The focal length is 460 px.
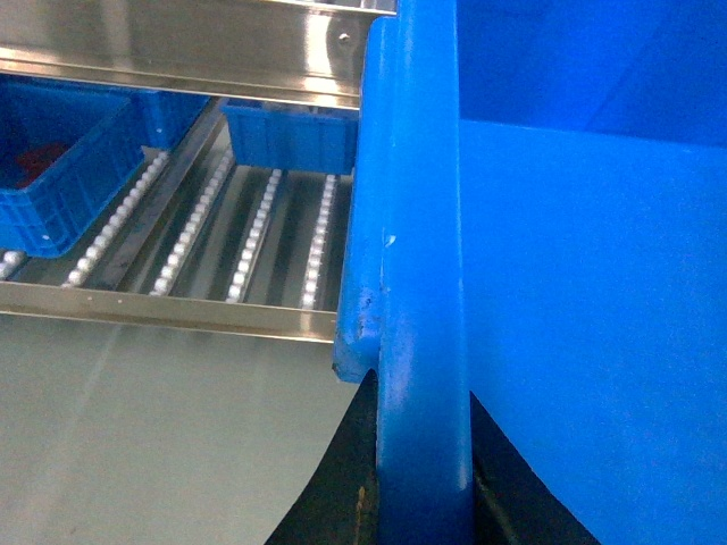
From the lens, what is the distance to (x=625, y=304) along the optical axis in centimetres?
26.5

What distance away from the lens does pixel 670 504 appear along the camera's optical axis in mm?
223

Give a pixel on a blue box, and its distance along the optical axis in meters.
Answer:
[68, 158], 0.895 meters

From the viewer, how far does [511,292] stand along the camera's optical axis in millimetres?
261

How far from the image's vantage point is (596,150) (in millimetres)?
297

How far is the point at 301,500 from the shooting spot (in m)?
0.066

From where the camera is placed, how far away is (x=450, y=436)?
69 millimetres

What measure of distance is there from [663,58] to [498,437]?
0.289m

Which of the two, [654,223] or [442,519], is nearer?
[442,519]

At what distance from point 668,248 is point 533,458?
161 mm

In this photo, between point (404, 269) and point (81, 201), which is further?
point (81, 201)

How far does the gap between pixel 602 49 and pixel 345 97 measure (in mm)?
269

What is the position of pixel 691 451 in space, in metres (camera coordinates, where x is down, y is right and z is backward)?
(0.087, 0.161, -0.230)

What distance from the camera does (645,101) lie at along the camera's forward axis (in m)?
0.289

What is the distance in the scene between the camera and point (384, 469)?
0.220 ft

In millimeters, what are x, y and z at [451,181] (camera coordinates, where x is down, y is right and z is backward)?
(-20, 15, -91)

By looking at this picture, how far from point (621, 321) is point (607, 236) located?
0.055 meters

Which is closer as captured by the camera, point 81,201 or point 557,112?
point 557,112
